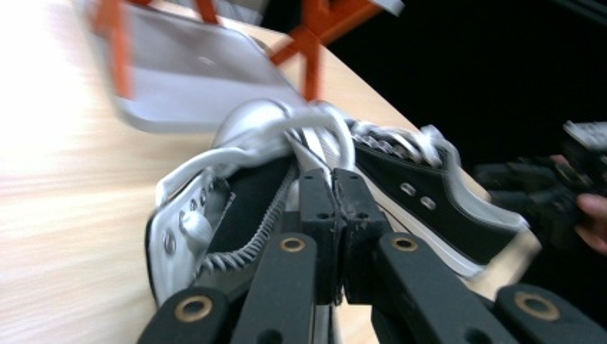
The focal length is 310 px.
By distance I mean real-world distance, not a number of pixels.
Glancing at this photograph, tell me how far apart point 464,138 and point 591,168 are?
24.71 inches

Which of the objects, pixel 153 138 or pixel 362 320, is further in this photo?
pixel 153 138

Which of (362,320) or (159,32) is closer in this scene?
(362,320)

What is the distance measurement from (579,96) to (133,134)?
966 mm

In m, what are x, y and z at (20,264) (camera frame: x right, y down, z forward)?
(-0.142, 0.046, 0.155)

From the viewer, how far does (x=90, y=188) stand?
0.662 ft

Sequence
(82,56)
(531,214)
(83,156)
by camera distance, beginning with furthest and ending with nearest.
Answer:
(531,214) > (82,56) > (83,156)

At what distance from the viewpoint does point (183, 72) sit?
343 millimetres

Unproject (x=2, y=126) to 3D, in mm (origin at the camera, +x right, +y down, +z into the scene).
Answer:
(-198, -30, 203)

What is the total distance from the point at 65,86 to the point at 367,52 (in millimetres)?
1062

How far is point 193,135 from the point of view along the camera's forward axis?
11.35 inches

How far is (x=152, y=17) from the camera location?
1.337ft

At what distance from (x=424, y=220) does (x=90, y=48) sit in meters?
0.370

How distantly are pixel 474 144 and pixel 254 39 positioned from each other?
731mm

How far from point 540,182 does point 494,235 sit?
18.9 cm

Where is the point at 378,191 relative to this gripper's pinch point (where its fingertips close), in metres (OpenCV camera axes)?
(0.066, 0.012, 0.199)

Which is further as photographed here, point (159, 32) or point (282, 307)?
point (159, 32)

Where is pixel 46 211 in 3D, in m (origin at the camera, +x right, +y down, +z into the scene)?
(-0.149, 0.023, 0.178)

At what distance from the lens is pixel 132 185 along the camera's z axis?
0.714ft

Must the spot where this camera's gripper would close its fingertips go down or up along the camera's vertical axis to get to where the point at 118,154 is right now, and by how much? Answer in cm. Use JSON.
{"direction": "up", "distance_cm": 2.1}

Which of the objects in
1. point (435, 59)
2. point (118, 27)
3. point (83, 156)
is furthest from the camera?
point (435, 59)

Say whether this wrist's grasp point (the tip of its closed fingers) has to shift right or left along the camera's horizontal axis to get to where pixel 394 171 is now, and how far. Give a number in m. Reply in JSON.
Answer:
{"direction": "right", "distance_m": 0.079}

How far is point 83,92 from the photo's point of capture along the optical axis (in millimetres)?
260

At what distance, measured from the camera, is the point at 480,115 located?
2.994 ft

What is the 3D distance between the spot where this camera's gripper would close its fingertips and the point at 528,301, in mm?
67

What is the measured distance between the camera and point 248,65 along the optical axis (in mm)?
438

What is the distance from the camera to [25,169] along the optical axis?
19.0 centimetres
